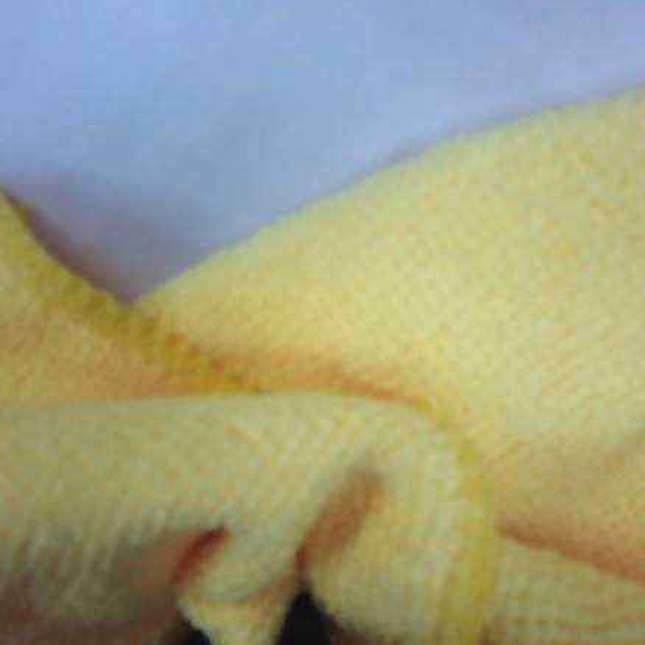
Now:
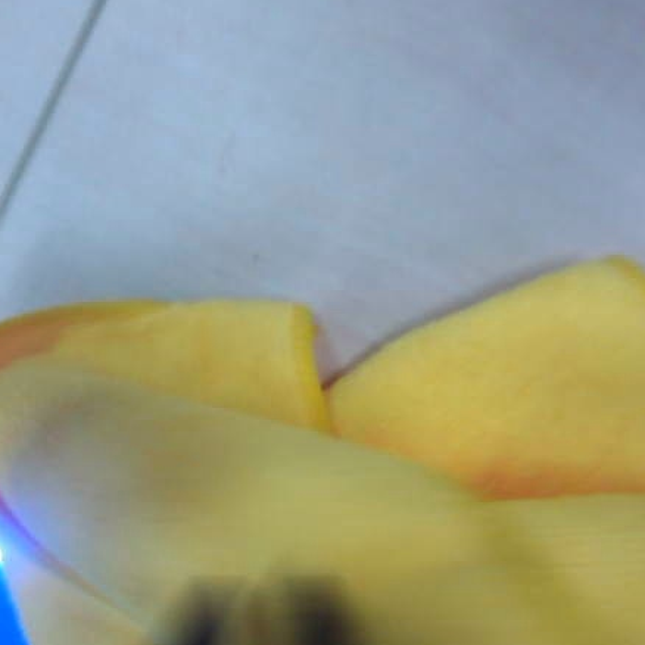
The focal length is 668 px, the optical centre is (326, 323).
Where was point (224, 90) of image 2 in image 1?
out of view
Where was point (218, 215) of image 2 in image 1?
out of view
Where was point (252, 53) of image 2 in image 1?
out of view
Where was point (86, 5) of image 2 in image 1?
out of view
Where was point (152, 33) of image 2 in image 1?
out of view
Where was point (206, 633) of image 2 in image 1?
on the gripper
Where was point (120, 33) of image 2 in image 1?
out of view
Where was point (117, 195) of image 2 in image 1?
out of view
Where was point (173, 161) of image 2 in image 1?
out of view
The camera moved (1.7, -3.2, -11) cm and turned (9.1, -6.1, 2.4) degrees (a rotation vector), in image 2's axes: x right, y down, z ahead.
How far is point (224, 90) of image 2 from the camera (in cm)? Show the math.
In image 1: out of view, so can't triangulate
Estimated depth: about 19.1 cm
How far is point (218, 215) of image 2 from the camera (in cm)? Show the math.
In image 1: out of view, so can't triangulate
Estimated depth: about 19.6 cm
